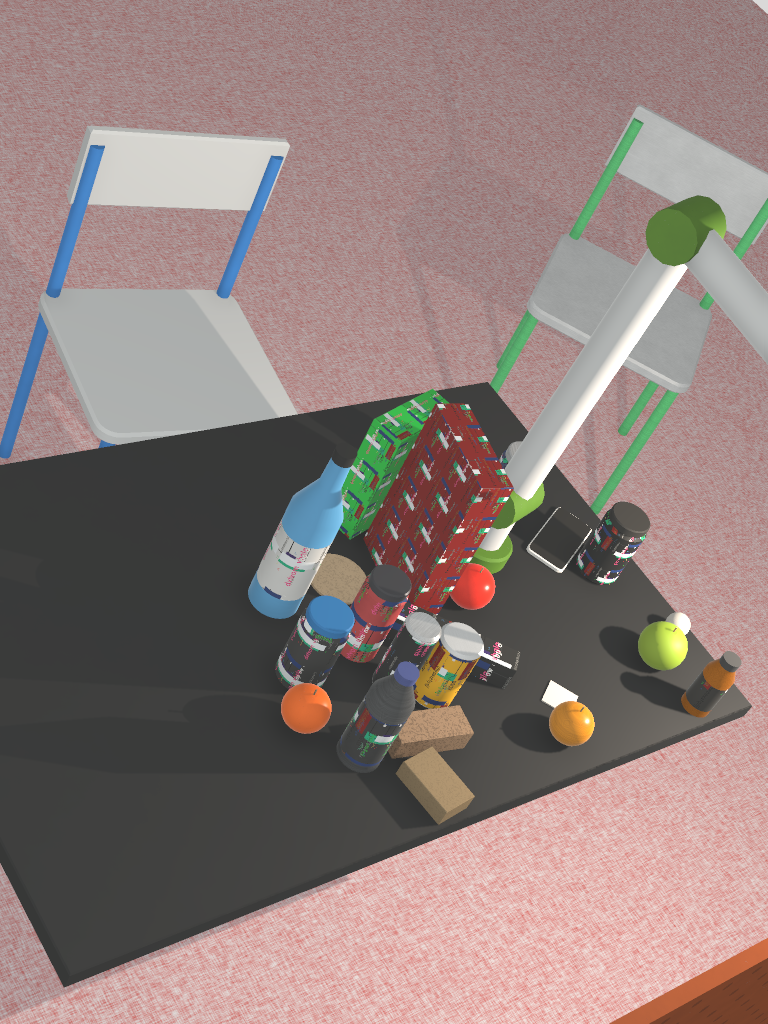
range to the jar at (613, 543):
2.52 metres
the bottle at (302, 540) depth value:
2.16 metres
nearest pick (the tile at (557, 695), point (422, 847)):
The tile at (557, 695)
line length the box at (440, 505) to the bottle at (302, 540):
0.22 metres
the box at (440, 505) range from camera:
2.26 metres
